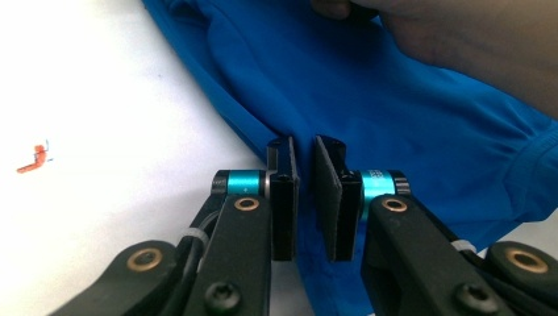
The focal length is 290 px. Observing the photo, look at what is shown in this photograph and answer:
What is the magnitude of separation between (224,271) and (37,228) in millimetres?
75

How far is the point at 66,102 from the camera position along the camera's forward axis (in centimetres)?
11.3

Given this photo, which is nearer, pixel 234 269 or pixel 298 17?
pixel 234 269

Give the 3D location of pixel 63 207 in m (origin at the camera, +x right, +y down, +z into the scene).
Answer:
(-0.071, 0.016, 0.094)

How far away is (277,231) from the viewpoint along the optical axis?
8.1cm

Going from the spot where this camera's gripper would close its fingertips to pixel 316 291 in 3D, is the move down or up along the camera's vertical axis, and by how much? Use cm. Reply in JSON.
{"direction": "down", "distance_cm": 3.8}

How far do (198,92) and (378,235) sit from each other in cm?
9.2

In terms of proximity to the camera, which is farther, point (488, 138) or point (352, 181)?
point (488, 138)

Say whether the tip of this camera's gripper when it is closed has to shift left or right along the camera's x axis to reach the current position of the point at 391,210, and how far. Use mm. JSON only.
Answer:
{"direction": "right", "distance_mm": 18}

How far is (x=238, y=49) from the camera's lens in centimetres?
12.1

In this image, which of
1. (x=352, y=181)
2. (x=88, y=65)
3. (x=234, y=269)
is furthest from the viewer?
(x=88, y=65)

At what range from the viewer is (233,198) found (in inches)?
2.95

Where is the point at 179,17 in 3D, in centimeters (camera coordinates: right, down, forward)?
(-4.6, -6.5, 13.2)

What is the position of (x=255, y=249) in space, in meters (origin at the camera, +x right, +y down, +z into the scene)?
(-0.005, 0.019, 0.058)

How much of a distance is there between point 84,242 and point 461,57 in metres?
0.153

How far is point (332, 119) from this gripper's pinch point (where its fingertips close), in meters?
0.024

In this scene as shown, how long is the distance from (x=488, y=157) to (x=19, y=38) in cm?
21.5

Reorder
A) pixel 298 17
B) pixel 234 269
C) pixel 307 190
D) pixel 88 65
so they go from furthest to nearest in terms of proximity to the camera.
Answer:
pixel 298 17 → pixel 88 65 → pixel 307 190 → pixel 234 269

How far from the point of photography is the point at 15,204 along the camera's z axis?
0.299 ft

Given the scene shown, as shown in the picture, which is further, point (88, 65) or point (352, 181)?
point (88, 65)

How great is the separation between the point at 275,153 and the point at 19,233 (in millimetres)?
83

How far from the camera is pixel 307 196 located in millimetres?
100

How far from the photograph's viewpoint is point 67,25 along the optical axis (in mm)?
132

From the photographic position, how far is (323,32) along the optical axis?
6.01 inches

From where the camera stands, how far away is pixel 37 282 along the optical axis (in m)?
0.082

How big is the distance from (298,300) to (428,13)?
0.373 ft

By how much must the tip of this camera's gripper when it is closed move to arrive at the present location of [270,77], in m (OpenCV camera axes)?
(-0.014, -0.036, 0.010)
